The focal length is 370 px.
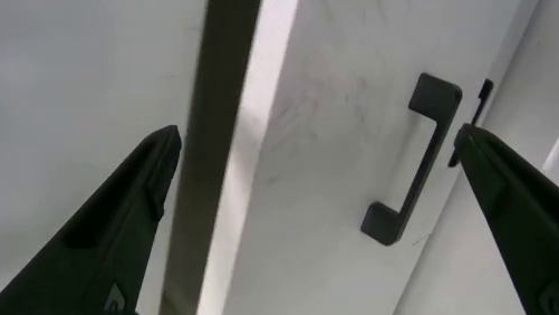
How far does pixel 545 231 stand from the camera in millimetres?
82

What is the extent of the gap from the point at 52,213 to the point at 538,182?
17.7cm

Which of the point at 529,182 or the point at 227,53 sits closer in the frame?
the point at 529,182

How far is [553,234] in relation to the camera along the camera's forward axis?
7.9 cm

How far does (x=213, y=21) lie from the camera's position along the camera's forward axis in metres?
0.17

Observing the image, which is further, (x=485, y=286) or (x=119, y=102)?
(x=485, y=286)

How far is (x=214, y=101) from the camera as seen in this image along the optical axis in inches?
7.14

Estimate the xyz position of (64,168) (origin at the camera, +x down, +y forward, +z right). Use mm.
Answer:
(4, 154, -88)

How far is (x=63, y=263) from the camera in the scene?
2.93 inches

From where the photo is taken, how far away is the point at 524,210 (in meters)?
0.09

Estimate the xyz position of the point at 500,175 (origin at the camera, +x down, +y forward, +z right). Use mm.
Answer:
(5, 100, 62)

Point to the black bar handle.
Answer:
(426, 164)

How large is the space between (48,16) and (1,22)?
1.4 cm

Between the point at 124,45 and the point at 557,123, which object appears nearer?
the point at 124,45

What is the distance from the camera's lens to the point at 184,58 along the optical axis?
165 millimetres

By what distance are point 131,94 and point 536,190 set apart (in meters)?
0.15

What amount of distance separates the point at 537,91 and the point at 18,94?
0.57m

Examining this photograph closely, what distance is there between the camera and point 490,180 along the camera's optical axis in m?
0.10
